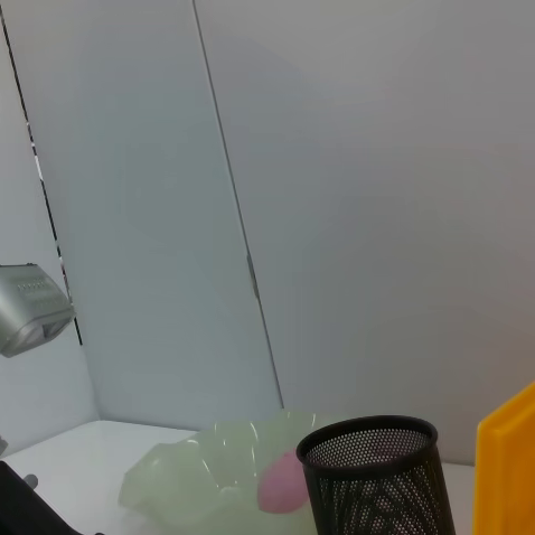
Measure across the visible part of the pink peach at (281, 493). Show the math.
True size ~ 4.0 cm
Opposite edges: (275, 462), (286, 513)
Size in the image = sqrt((286 - 275)**2 + (513 - 462)**2) = 52 px
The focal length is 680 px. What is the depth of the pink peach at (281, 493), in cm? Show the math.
Depth = focal length * true size / size in the image = 680 * 4.0 / 52 = 52.3 cm
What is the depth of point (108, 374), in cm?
100.2
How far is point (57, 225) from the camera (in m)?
1.016
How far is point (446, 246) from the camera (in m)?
0.560
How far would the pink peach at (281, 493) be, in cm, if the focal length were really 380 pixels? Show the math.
Depth = focal length * true size / size in the image = 380 * 4.0 / 52 = 29.2 cm
